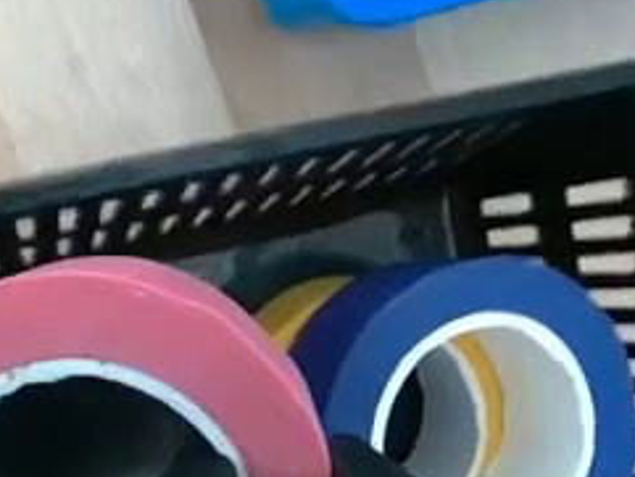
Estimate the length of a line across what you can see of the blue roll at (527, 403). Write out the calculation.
Real size ≈ 6.1 cm
Edges: (346, 290), (632, 468)
Size in the image = √((632 − 346)² + (468 − 290)²) = 337 px
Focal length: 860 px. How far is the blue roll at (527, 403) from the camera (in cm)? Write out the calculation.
Distance = focal length × real size / size in the image = 860 × 6.1 / 337 = 15.6 cm
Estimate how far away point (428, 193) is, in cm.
19.2
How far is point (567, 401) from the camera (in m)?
0.151
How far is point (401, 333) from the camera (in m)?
0.141
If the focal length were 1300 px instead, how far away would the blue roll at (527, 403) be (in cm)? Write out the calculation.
Distance = focal length × real size / size in the image = 1300 × 6.1 / 337 = 23.5 cm
